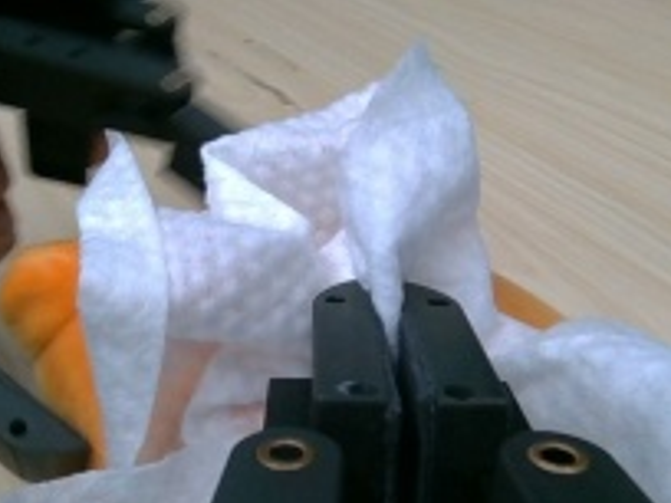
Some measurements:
Between the spot at x=606, y=149 and the tissue at pixel x=304, y=251, the one more in the foreground is the tissue at pixel x=304, y=251.
Of the two, the spot at x=37, y=34 and the spot at x=248, y=34, the farther is the spot at x=248, y=34.
The camera sees the spot at x=468, y=363 at a depth of 8.1 centimetres.
The spot at x=175, y=87 lies at roughly 17.9 centimetres from the camera.
By my estimate, the spot at x=37, y=116 is 18.9 centimetres from the camera.
Relative to the camera, the spot at x=133, y=238 sits at a depth of 11.2 centimetres.
